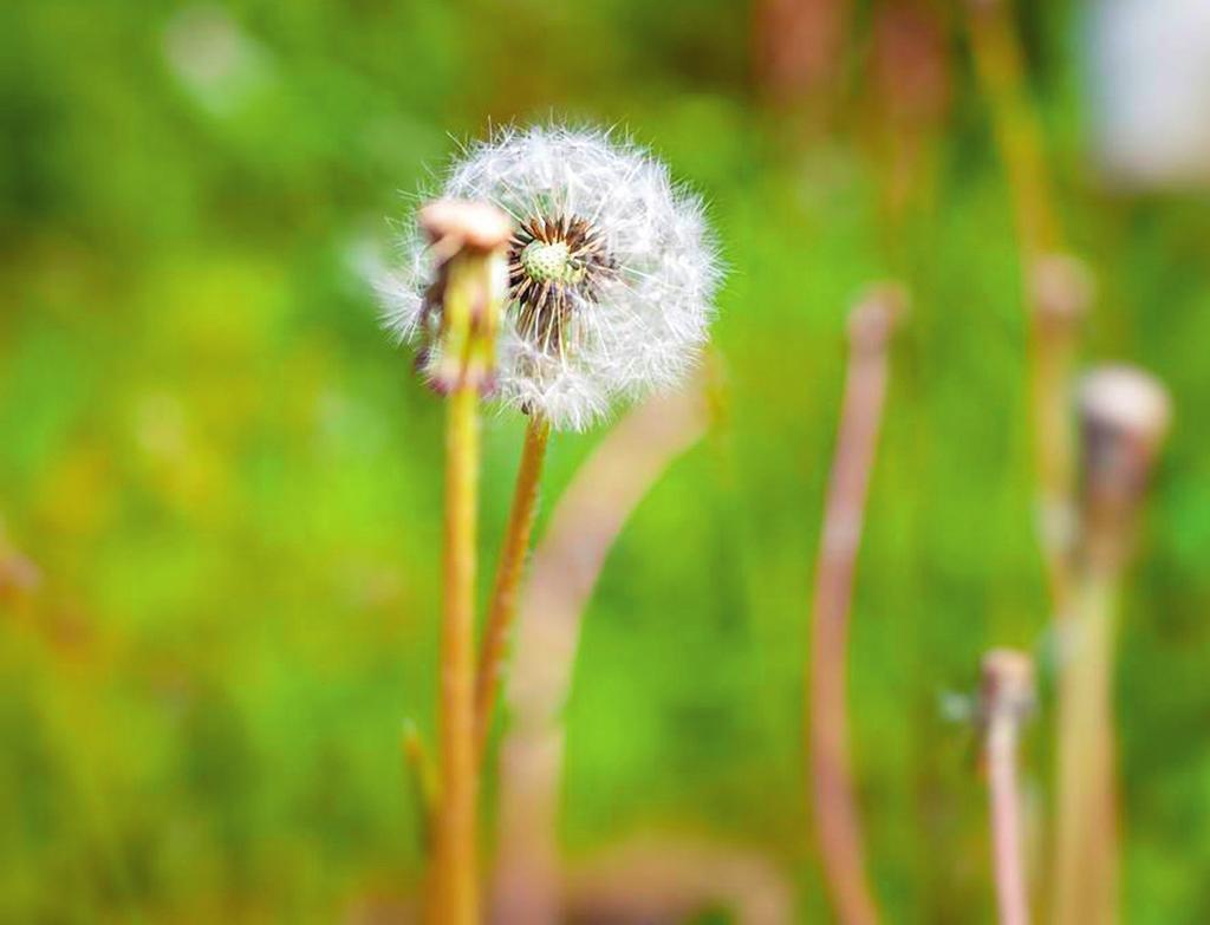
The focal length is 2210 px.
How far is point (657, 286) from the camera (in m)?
0.297
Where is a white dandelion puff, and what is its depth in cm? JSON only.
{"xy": [578, 272], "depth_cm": 28.4}
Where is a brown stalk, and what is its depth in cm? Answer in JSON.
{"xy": [462, 388], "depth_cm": 24.8}
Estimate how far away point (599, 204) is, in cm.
29.2
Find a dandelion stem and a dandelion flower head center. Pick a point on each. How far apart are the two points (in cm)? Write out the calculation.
Dandelion stem: pixel (508, 575), depth ~ 26.9 cm
Dandelion flower head center: pixel (554, 275), depth ~ 28.3 cm
Offset in the image plane ~ 3.8 cm
Depth offset = 28.3 - 26.9 = 1.4 cm
Distance = sqrt(offset in the image plane**2 + depth offset**2) = sqrt(3.8**2 + 1.4**2) = 4.0 cm
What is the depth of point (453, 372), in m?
0.248
